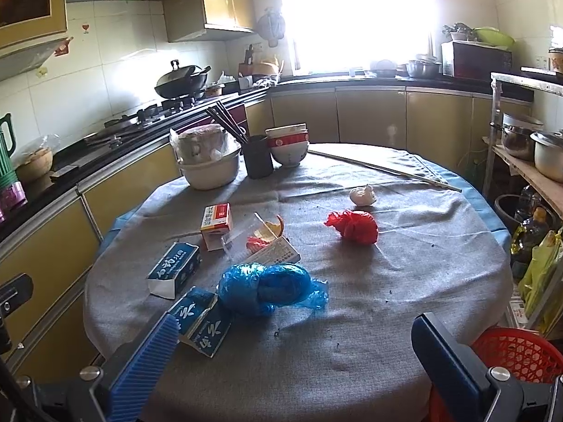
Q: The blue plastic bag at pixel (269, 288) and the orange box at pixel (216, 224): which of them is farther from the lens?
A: The orange box.
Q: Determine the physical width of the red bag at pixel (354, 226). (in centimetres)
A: Around 5.0 cm.
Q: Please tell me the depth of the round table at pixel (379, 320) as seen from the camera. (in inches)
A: Around 12.4 in.
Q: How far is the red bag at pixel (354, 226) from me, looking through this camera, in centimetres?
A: Around 43.3 cm.
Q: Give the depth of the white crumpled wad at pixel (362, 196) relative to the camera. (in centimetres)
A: Around 53.2 cm.
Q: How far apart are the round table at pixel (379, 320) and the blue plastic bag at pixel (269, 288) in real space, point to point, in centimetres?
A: Around 13.7 cm.
